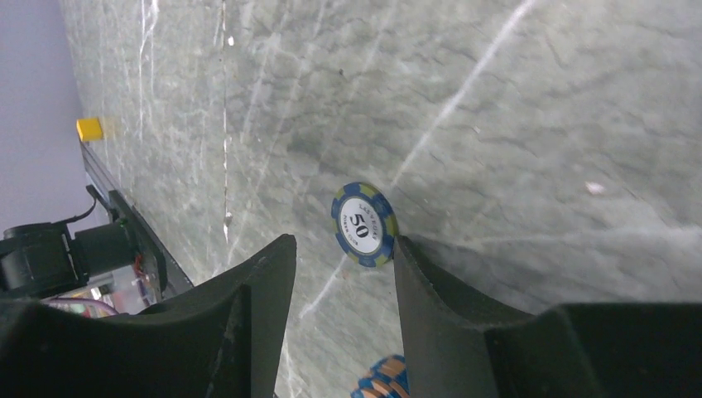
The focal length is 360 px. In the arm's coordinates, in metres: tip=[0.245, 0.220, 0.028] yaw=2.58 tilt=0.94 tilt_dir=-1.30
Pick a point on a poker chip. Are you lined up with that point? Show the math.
Poker chip: at (362, 211)
Spot straight below the gripper: (374, 230)
Gap right in the picture ≈ -0.008 m
Gap up in the picture ≈ 0.007 m
Picture right, in the arm's axes = (cos(yaw), sin(yaw)) = (cos(2.58), sin(2.58)) = (-0.846, 0.533)
Picture up, in the arm's axes = (-sin(yaw), cos(yaw)) = (-0.533, -0.846)
Move = gap right × picture right + gap up × picture up = -0.008 × (-0.846, 0.533) + 0.007 × (-0.533, -0.846) = (0.003, -0.010) m
New position = tip + move = (0.245, 0.220) + (0.003, -0.010) = (0.248, 0.210) m
Length of the move = √(0.003² + (-0.010)²) = 0.010 m
Lined up (within 0.02 m)? 0.010 < 0.02, so yes
